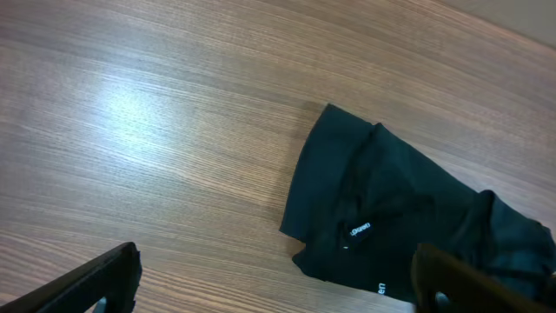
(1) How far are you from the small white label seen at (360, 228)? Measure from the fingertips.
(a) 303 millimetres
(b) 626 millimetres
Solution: (a) 303 millimetres
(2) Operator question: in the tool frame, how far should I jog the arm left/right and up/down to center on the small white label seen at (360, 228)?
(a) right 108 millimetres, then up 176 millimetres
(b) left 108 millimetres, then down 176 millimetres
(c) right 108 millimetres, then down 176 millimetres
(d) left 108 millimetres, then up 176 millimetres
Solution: (c) right 108 millimetres, then down 176 millimetres
